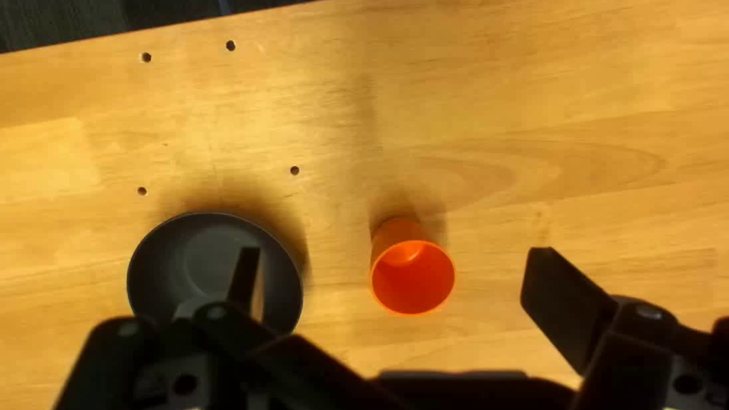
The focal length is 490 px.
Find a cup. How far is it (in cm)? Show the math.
Pixel: (411, 262)
Endpoints: (374, 234), (438, 305)
Apparent size = √((438 - 374)² + (305 - 234)²) = 96 px
Physical size ≈ 9.2 cm
Distance = focal length × physical size / apparent size = 490 × 9.2 / 96 = 47.0 cm
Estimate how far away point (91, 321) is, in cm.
57.5
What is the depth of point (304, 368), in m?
0.088
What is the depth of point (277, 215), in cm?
51.5
